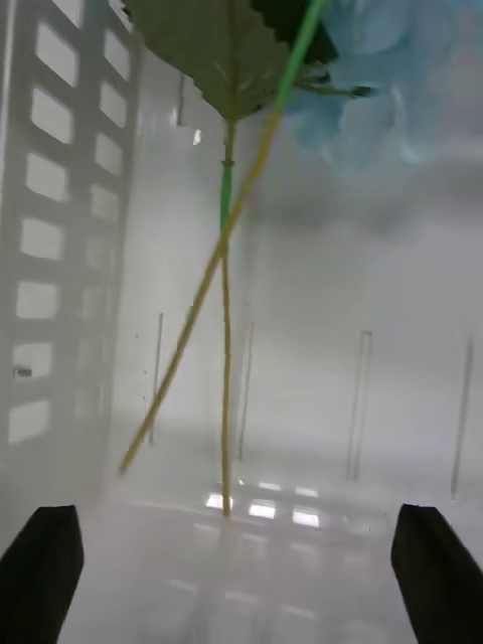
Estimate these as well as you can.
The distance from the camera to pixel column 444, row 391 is twenty centimetres.
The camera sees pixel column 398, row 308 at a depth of twenty centimetres.
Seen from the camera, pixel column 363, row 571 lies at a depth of nineteen centimetres.
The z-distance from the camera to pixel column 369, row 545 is twenty centimetres.
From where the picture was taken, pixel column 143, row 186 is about twenty-two centimetres away.
